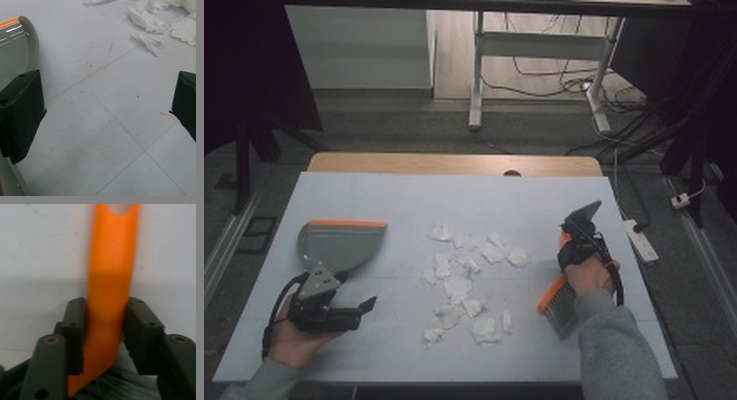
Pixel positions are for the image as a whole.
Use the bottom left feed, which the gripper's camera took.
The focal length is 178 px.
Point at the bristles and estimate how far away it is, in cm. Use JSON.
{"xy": [112, 385], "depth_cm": 9.7}
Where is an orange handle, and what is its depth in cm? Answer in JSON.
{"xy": [112, 286], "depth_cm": 8.3}
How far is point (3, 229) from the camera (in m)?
0.102
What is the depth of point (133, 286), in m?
0.108
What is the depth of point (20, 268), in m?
0.105
